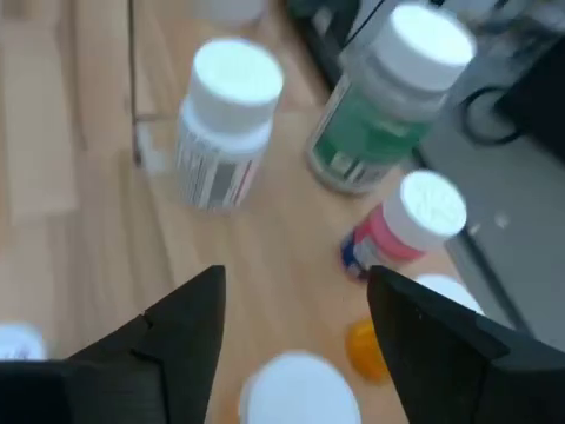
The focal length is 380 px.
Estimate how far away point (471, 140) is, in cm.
176.5
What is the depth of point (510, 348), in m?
0.060
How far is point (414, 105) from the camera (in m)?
0.207
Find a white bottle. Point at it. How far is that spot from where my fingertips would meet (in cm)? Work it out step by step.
Where the fingertips would meet: at (302, 278), depth ~ 10.9 cm
White bottle: at (227, 107), depth ~ 17.1 cm
Ahead = object depth - fingertip depth = 17.1 - 10.9 = 6.2 cm
Right of the fingertips ~ -2.8 cm
Down from the fingertips ~ -6.6 cm
Straight-line distance = sqrt(ahead**2 + right**2 + down**2) = sqrt(6.2**2 + (-2.8)**2 + (-6.6)**2) = 9.5 cm
